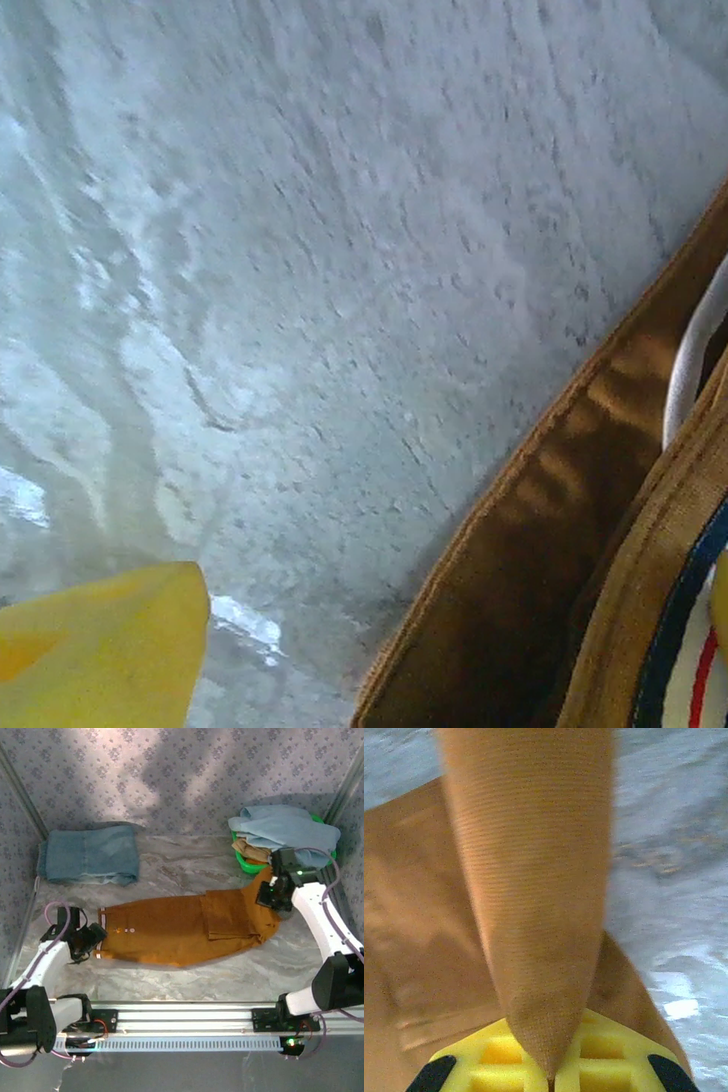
the waistband at (560, 516) offset left or right of the jaws (metres; count left as positive): -0.022
forward reach from fingertips to the waistband at (560, 516) (metres): 0.030
